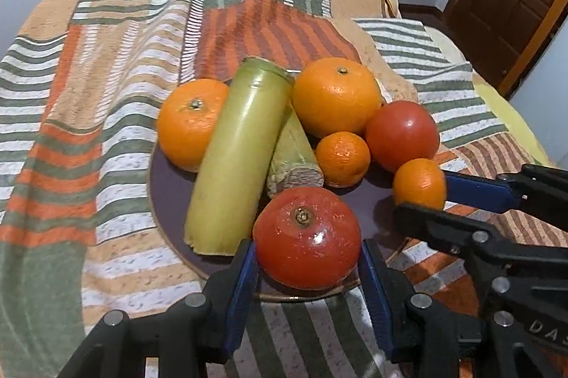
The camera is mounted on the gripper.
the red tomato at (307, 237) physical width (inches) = 1.7
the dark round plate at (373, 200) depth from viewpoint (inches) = 7.5
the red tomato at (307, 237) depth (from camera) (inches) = 4.1
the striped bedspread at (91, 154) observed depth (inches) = 7.2
